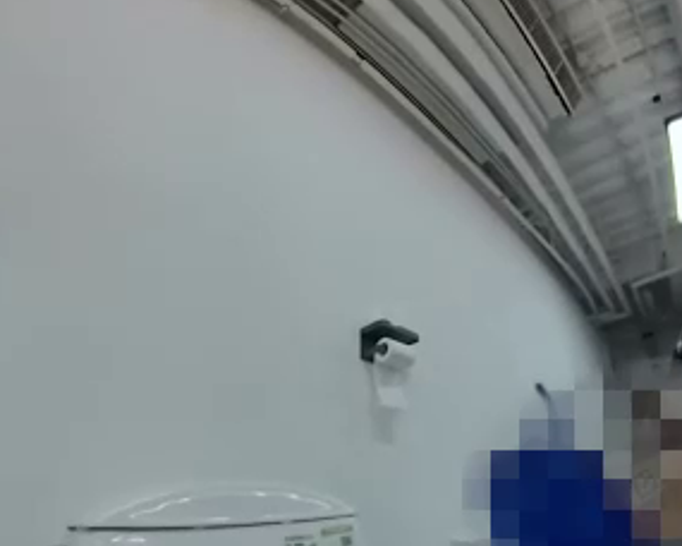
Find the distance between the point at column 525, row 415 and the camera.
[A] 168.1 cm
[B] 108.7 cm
A

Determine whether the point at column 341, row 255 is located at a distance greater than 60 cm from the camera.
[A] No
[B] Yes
B

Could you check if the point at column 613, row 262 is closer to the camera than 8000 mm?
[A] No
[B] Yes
B

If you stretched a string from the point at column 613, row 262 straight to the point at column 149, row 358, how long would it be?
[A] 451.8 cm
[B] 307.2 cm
A

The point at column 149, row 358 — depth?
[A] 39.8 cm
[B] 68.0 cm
B

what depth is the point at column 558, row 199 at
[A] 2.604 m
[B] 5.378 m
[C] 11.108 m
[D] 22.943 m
A

